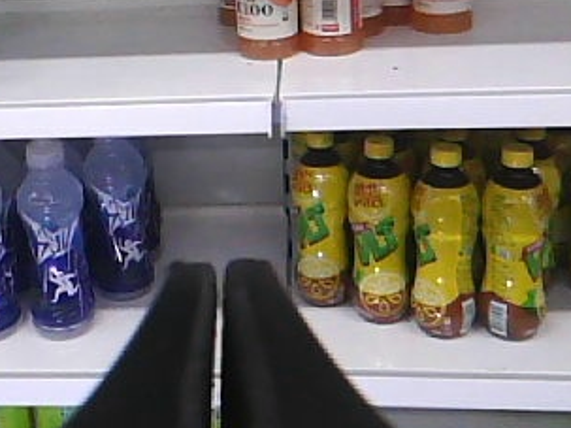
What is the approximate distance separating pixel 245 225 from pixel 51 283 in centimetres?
31.6

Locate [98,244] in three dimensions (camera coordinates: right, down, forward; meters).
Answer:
(-0.215, 0.035, 1.071)

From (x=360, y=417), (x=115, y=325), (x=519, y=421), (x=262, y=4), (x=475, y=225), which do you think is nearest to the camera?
(x=360, y=417)

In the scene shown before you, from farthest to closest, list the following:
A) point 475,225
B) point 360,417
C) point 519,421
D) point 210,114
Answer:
point 519,421, point 475,225, point 210,114, point 360,417

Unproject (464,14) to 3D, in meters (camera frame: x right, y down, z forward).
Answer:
(0.190, -0.212, 0.989)

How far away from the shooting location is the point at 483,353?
3.265 feet

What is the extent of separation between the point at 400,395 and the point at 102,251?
1.201 feet

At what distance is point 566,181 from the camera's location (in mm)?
1044

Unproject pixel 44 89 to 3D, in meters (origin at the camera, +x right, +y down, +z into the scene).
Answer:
(-0.235, -0.120, 0.886)

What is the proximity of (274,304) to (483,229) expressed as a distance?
896 mm

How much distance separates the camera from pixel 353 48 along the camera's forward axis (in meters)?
0.942

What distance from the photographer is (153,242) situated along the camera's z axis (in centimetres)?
115.1

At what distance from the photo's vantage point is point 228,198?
128.7cm

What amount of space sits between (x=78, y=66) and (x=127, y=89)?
101mm

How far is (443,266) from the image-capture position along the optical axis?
0.981 meters

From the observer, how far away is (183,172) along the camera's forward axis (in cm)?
127.0

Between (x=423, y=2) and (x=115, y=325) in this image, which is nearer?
(x=423, y=2)

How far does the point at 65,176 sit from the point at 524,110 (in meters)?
0.473

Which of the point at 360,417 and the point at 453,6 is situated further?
the point at 453,6

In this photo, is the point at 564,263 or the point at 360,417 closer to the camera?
the point at 360,417

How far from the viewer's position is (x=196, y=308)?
0.335ft

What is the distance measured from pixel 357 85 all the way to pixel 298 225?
244 mm

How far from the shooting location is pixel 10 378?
0.983 metres
